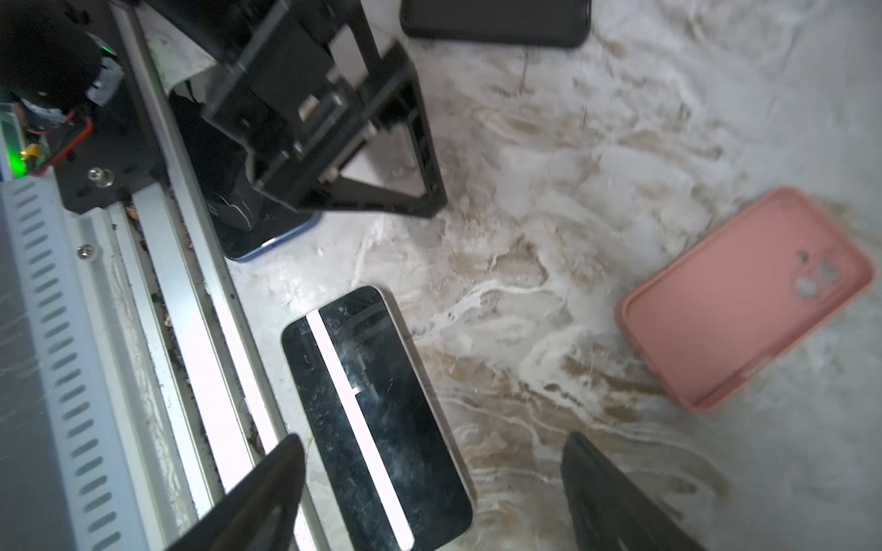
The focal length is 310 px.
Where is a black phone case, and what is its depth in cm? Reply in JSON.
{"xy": [516, 21], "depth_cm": 24.3}
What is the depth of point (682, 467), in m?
0.182
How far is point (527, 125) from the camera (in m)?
0.231
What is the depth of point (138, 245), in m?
0.223
